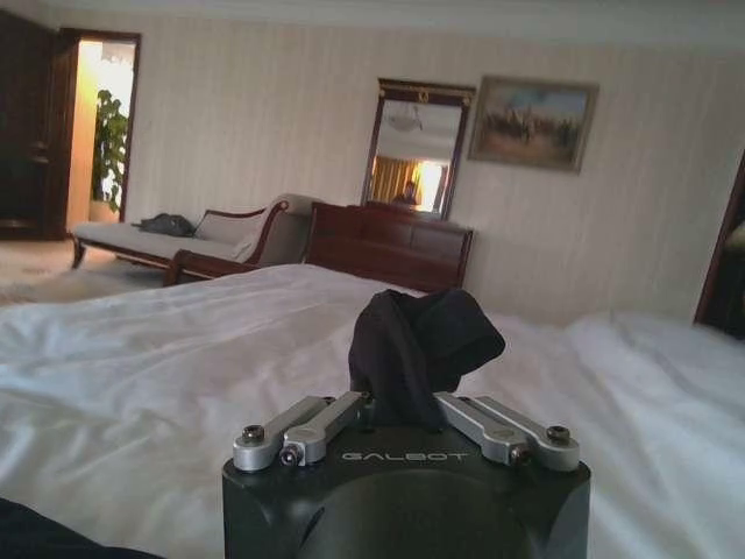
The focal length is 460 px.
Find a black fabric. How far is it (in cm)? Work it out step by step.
Location: (167, 224)
Endpoints: (141, 221), (193, 227)
Span in the image = √((193 − 141)² + (227 − 221)²) = 52 px
True span ≈ 43.8 cm
Distance from the camera = focal length × true span ÷ span in the image = 460 × 43.8 ÷ 52 = 387.5 cm
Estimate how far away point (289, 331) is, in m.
0.893
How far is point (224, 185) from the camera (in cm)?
404.7
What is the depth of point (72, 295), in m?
2.953
